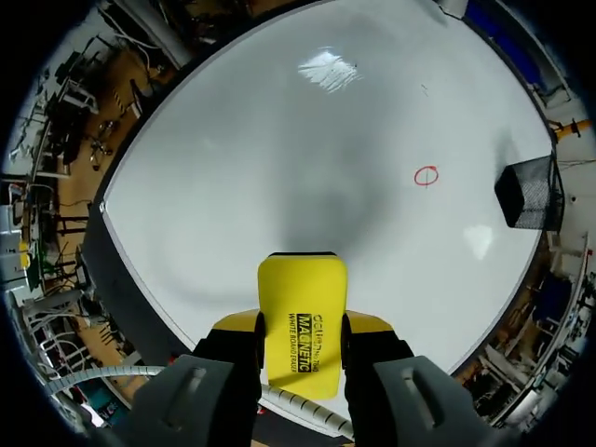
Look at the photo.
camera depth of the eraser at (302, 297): 9.4 centimeters
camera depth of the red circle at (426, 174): 16.7 centimeters
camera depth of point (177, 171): 18.2 centimeters
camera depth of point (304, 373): 8.8 centimeters
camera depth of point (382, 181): 17.1 centimeters
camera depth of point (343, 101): 16.9 centimeters
